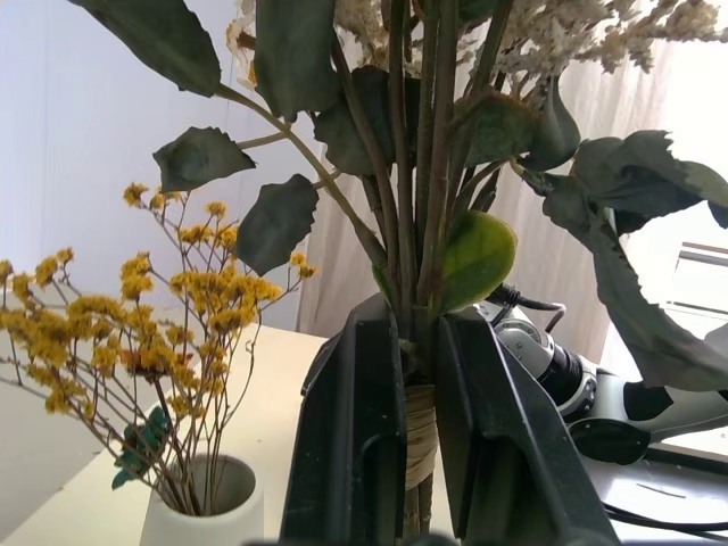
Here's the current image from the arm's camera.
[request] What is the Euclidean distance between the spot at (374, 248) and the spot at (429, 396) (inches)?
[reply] 1.2
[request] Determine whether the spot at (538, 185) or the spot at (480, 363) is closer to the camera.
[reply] spot at (480, 363)
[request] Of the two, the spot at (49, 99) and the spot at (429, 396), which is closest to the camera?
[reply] spot at (429, 396)
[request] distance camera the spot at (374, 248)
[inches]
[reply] 3.7
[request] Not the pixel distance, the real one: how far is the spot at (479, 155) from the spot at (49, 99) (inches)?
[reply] 36.1
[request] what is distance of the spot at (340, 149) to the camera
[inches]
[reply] 3.5
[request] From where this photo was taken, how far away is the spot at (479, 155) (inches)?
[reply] 3.3
